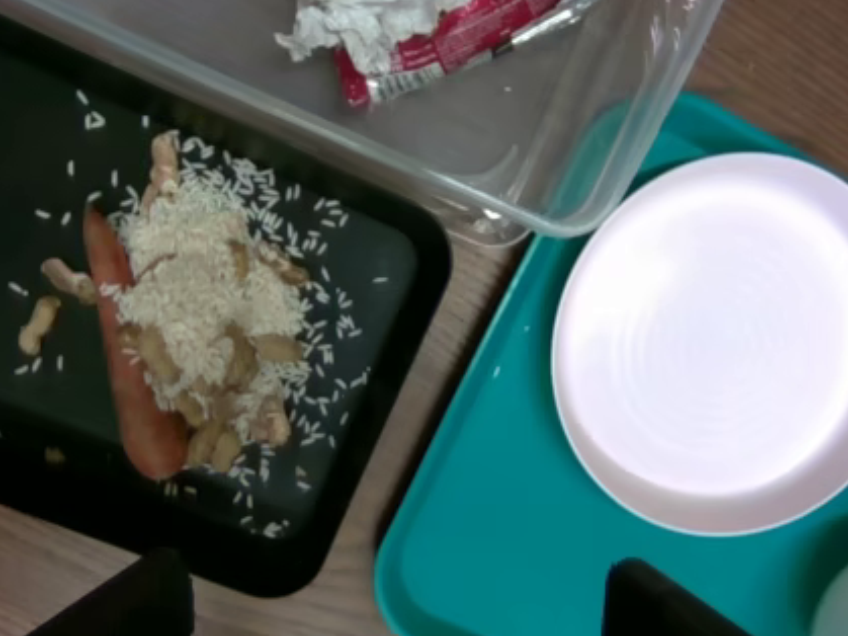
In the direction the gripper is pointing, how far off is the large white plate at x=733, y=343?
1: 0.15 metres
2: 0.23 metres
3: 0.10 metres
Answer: 2
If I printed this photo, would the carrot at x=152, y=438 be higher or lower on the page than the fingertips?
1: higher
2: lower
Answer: 1
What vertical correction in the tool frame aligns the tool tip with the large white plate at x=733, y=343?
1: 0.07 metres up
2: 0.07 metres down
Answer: 2
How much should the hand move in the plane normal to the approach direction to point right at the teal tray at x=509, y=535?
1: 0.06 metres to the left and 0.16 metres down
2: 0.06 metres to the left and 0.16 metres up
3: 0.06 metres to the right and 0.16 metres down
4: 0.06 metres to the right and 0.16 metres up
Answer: 3
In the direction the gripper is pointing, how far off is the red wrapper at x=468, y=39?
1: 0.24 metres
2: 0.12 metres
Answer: 1
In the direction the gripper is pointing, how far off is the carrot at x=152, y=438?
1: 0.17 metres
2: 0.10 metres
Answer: 1
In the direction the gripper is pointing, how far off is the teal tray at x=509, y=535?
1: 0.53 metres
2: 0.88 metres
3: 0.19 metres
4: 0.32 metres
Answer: 3
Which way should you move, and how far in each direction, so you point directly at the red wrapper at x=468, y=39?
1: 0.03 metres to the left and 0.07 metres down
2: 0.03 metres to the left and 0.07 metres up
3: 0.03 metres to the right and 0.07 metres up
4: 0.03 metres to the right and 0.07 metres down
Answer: 3
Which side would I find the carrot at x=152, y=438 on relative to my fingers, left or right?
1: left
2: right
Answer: 1
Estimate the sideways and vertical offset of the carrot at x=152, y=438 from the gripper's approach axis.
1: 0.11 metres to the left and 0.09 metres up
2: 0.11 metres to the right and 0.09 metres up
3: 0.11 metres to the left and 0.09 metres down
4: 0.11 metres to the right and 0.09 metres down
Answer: 3
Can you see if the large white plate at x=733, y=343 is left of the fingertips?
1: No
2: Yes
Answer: 1
